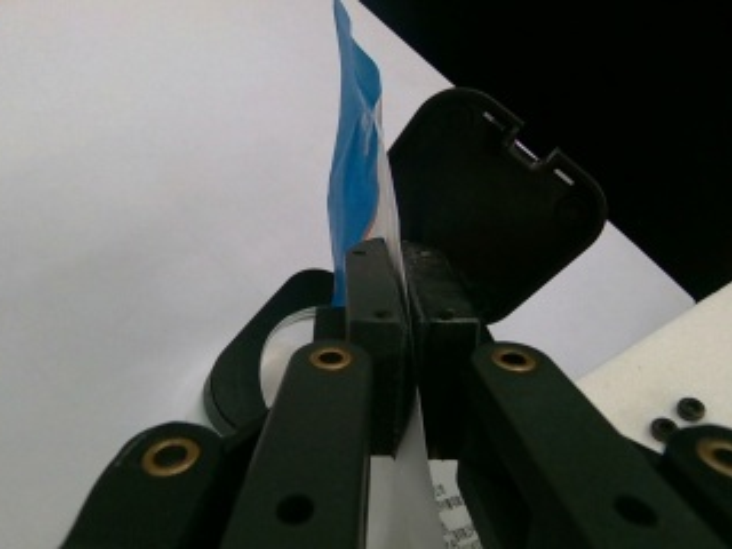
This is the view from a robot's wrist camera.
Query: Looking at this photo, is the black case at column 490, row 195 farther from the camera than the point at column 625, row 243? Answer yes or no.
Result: no
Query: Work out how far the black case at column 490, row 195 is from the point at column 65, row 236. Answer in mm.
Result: about 206mm
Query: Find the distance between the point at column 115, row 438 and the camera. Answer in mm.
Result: about 206mm
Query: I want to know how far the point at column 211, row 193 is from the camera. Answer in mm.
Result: about 293mm
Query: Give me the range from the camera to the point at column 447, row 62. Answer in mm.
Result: about 638mm
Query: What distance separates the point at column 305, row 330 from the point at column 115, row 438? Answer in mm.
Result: about 98mm
